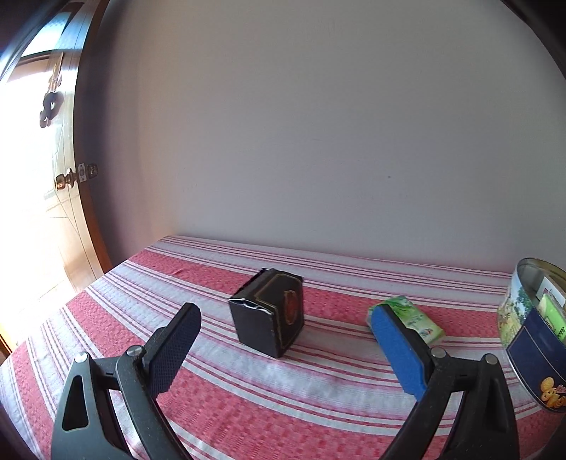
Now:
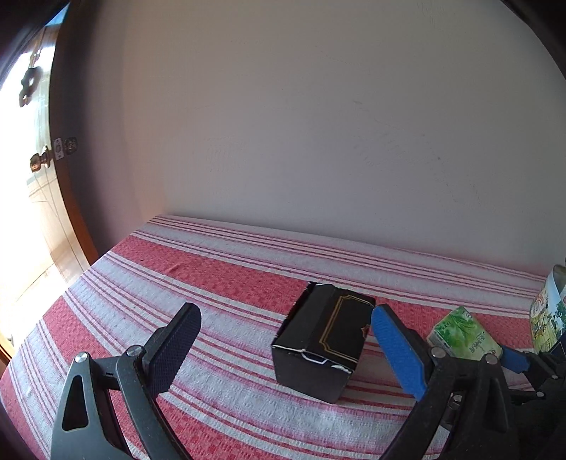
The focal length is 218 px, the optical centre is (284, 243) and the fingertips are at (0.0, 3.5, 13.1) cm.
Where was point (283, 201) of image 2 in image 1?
[264, 223]
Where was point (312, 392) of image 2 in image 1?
[261, 349]
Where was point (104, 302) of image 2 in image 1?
[122, 293]
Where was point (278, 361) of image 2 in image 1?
[235, 317]
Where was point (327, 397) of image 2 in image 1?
[269, 351]
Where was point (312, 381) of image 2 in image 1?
[255, 332]
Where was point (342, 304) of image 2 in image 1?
[276, 278]
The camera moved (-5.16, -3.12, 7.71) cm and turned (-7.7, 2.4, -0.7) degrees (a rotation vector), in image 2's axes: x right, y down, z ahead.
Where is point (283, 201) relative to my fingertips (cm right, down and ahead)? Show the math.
In image 1: (264, 223)
Lens distortion: small
Corrected for the turn = (264, 223) rotated by (7.7, -2.4, 0.7) degrees = (255, 192)
Parallax in x = 255 - 283 = -28 px
Pixels from centre = 255 - 284 = -29 px
Depth = (focal length * move right - pixels from centre * move ahead) / parallax = (218 * (-5.16) - (-29) * 7.71) / (-28) = (-1124.88 - (-223.59)) / (-28) = -901.29 / (-28) = 32.2 cm
Right of the camera = (x - centre x) * depth / focal length = (283 - 284) * 32.2 / 218 = -0.1 cm
Down from the camera = (y - centre y) * depth / focal length = (201 - 243) * 32.2 / 218 = -6.2 cm
Offset = (right, down, depth) - fingertips = (-0.1, -6.2, 32.2) - (0.0, 3.5, 13.1) = (-0.1, -9.7, 19.1) cm
Would closing now pinch that exact spot? no
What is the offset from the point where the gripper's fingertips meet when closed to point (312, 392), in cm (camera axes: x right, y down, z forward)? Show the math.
In image 1: (261, 349)
Lens distortion: too large to triangulate
Depth by eye ≈ 12.4 cm
Right of the camera ≈ 1.9 cm
Down from the camera ≈ 10.3 cm
Offset = (right, down, depth) - fingertips = (1.9, 10.3, 12.4) - (0.0, 3.5, 13.1) = (1.9, 6.8, -0.7) cm
Would closing now pinch that exact spot? no
